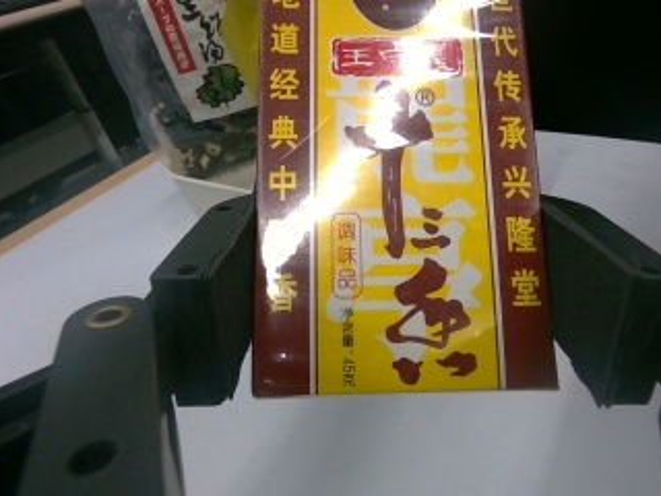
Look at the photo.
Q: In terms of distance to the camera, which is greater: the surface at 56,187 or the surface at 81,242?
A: The surface at 56,187.
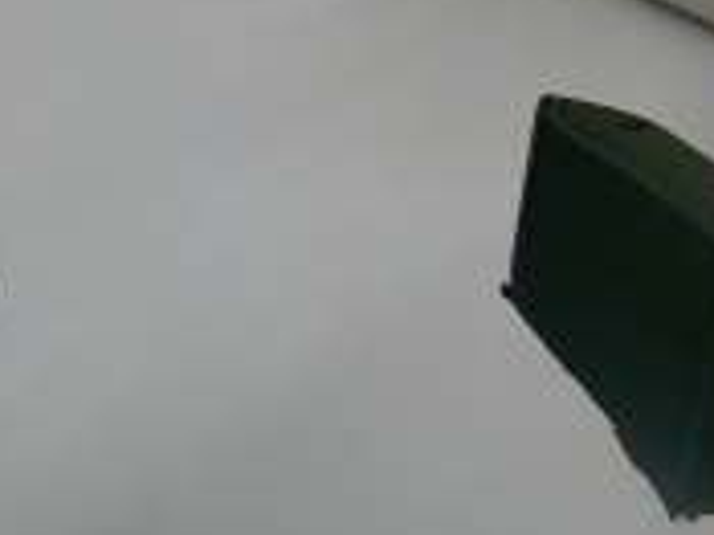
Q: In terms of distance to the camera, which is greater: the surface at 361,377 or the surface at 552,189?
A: The surface at 361,377.
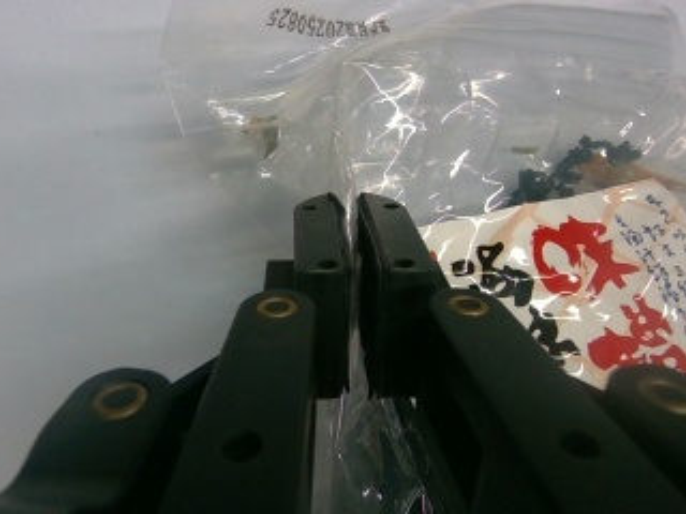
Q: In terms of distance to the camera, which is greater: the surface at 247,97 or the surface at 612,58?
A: The surface at 612,58.
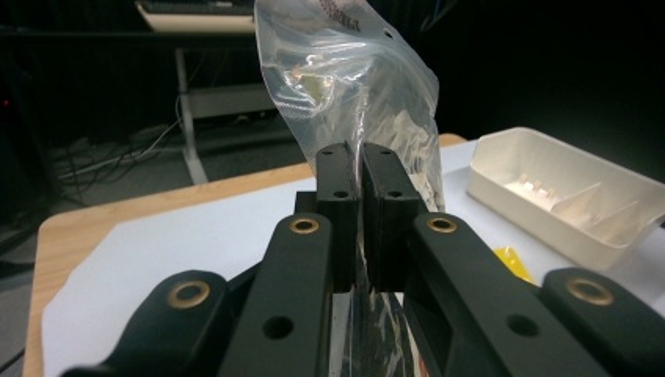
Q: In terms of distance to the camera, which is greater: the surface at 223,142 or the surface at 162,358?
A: The surface at 223,142.
